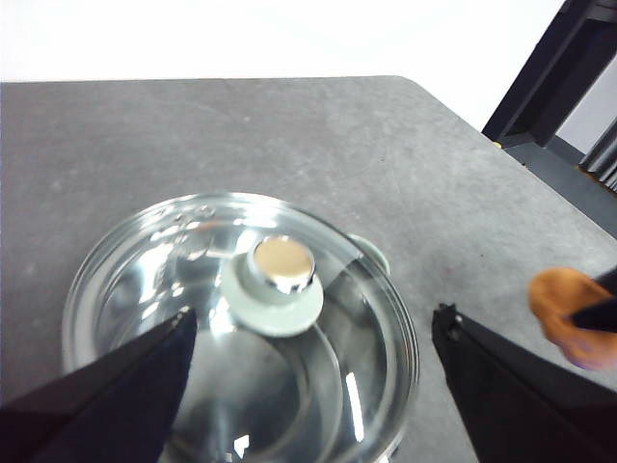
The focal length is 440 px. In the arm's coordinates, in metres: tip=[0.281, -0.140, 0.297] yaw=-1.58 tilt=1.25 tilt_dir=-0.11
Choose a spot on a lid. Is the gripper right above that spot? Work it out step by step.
Lid: at (242, 319)
Spot straight below the gripper: below the picture
Error right in the picture ≈ -0.013 m
Error up in the picture ≈ 0.088 m
Picture right, in the arm's axes = (cos(yaw), sin(yaw)) = (cos(-1.58), sin(-1.58)) = (-0.009, -1.000)
Picture up, in the arm's axes = (-sin(yaw), cos(yaw)) = (1.000, -0.009)
Move = error right × picture right + error up × picture up = -0.013 × (-0.009, -1.000) + 0.088 × (1.000, -0.009) = (0.088, 0.012) m
Target = tip + move = (0.281, -0.140) + (0.088, 0.012) = (0.369, -0.128) m
Length of the move = √(0.088² + 0.012²) = 0.089 m
Lined up (within 0.02 m)? 0.089 ≥ 0.02, so no
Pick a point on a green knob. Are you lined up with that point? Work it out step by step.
Green knob: at (281, 275)
Spot straight below the gripper: below the picture
Error right in the picture ≈ 0.004 m
Error up in the picture ≈ 0.101 m
Picture right, in the arm's axes = (cos(yaw), sin(yaw)) = (cos(-1.58), sin(-1.58)) = (-0.009, -1.000)
Picture up, in the arm's axes = (-sin(yaw), cos(yaw)) = (1.000, -0.009)
Move = error right × picture right + error up × picture up = 0.004 × (-0.009, -1.000) + 0.101 × (1.000, -0.009) = (0.101, -0.005) m
Target = tip + move = (0.281, -0.140) + (0.101, -0.005) = (0.382, -0.145) m
Length of the move = √(0.101² + (-0.005)²) = 0.101 m
Lined up (within 0.02 m)? 0.101 ≥ 0.02, so no
